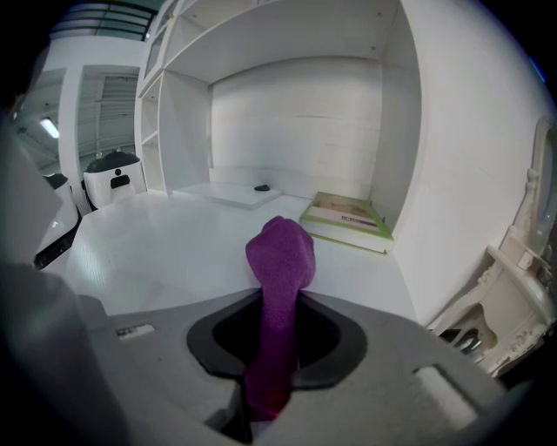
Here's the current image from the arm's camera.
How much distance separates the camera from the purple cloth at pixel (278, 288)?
about 9.3 centimetres
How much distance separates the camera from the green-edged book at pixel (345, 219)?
about 22.5 centimetres
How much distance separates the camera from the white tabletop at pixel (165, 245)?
about 17.3 centimetres
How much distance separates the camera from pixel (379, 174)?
about 29.2 centimetres
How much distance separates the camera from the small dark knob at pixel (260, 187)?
about 44.1 centimetres
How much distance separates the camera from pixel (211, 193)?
about 38.6 centimetres
